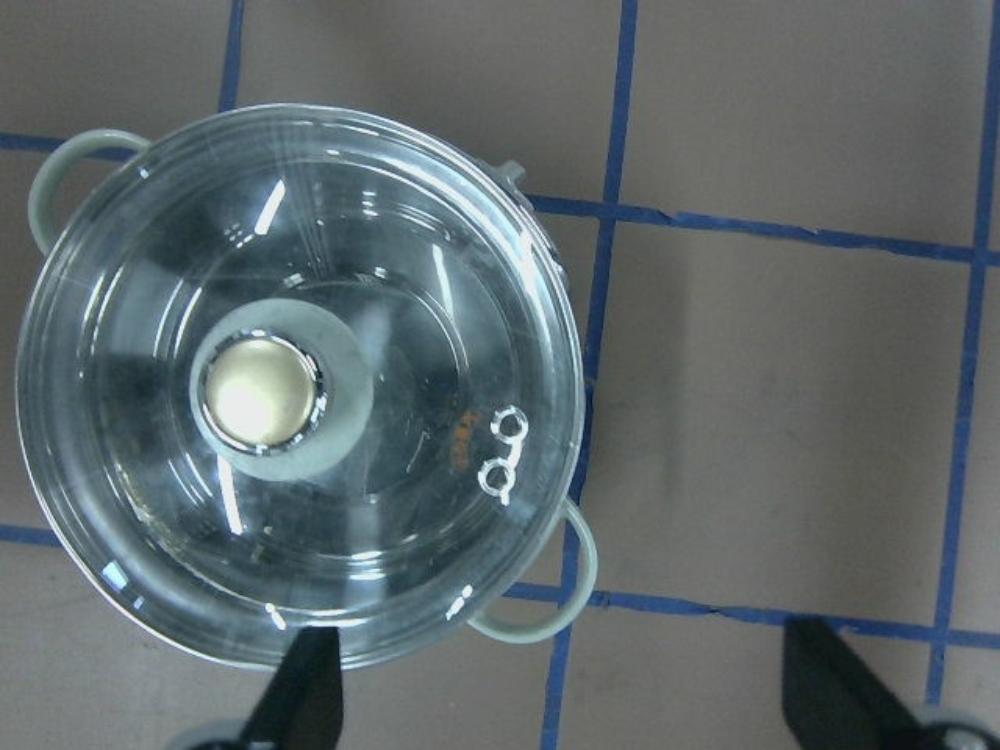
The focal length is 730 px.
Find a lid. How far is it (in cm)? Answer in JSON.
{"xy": [439, 314], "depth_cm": 37.7}
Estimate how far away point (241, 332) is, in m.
0.26
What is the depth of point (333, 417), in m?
0.27
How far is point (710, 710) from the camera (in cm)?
44.8
